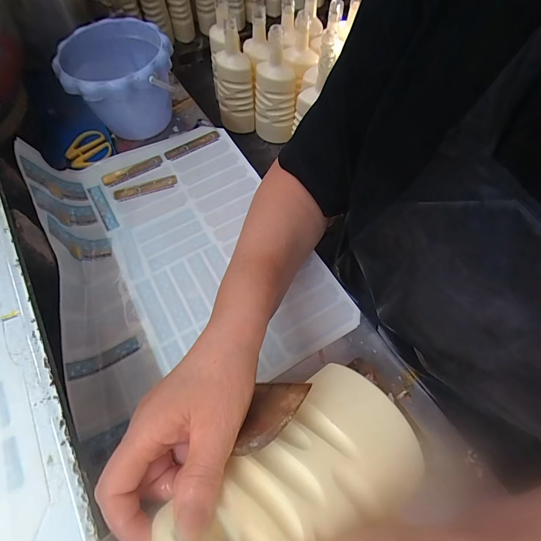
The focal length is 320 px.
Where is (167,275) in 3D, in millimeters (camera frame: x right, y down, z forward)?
(-133, 6, 410)

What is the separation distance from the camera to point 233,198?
463 mm

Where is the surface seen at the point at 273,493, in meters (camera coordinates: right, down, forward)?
(0.002, 0.132, 0.190)

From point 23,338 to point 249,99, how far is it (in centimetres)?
76.6

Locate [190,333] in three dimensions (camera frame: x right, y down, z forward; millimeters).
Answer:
(-94, 75, 377)

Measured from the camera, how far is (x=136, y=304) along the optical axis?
39.1cm

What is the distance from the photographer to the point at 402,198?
0.813 ft

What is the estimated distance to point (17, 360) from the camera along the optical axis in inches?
9.53

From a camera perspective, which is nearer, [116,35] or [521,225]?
[521,225]

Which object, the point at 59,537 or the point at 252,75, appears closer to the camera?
the point at 59,537

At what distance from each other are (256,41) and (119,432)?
0.851 metres

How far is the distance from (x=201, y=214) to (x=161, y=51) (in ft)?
0.741

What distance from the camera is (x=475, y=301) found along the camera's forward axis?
22.5cm

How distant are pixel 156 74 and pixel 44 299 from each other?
30.5cm

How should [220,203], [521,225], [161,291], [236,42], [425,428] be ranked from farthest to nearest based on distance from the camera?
[236,42] > [220,203] > [161,291] > [425,428] > [521,225]

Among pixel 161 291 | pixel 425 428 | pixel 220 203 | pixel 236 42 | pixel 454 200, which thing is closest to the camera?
pixel 454 200

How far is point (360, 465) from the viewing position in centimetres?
20.3

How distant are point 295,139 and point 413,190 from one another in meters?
0.160

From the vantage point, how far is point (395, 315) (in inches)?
10.96

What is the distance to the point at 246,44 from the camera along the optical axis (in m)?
0.784

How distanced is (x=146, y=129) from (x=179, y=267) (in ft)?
0.849

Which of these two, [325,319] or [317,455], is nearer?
[317,455]

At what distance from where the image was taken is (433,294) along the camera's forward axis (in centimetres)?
24.4
